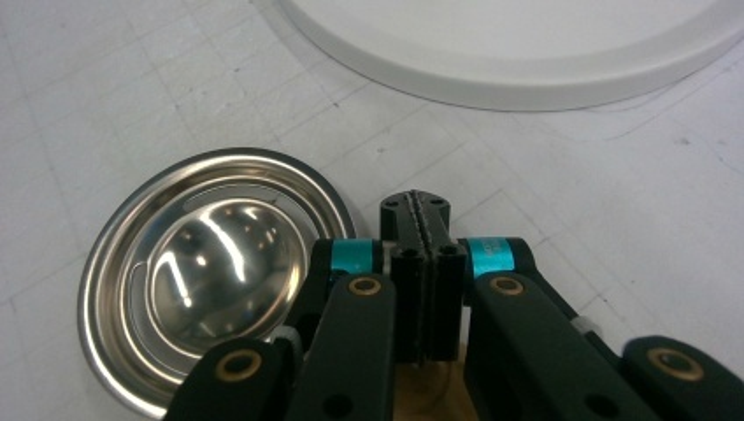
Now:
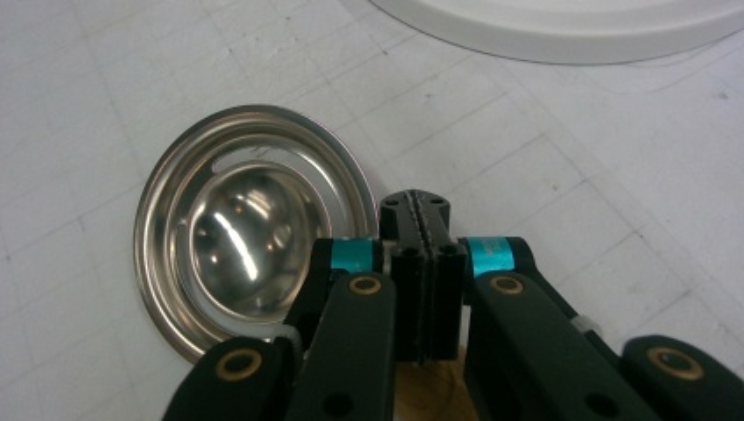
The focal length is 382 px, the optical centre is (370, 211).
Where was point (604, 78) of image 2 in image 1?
[563, 125]
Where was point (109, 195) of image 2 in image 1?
[45, 271]
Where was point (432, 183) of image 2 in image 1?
hidden
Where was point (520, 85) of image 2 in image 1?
[476, 135]
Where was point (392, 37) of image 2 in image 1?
[343, 88]
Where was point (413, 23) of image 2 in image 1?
[364, 72]
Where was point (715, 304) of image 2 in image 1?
hidden
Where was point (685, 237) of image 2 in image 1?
[651, 300]
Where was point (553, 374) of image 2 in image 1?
on the gripper
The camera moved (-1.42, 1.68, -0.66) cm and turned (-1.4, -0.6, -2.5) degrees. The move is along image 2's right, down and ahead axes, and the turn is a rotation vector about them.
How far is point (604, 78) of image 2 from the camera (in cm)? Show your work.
Match in image 1: (563, 125)
Lens distortion: small
With the camera's turn undone = (563, 125) rotated by (1.4, 0.6, 2.5) degrees = (573, 123)
Shift in y = 123 - 78 = 45 px
Pixels from centre = 123 - 211 = -88 px
Depth = (focal length * move down - pixels from centre * move ahead) / shift = (382 * 1.68 - (-88) * (-0.66)) / 45 = (641.76 - 58.08) / 45 = 583.68 / 45 = 13.0 cm
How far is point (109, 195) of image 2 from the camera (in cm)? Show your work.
Match in image 1: (45, 271)
Lens distortion: small
With the camera's turn undone = (45, 271) rotated by (1.4, 0.6, 2.5) degrees = (51, 247)
Shift in x = 51 - 109 = -58 px
Pixels from centre = 51 - 370 = -319 px
Depth = (focal length * move right - pixels from centre * move ahead) / shift = (382 * (-1.42) - (-319) * (-0.66)) / (-58) = (-542.44 - 210.54) / (-58) = -752.98 / (-58) = 13.0 cm
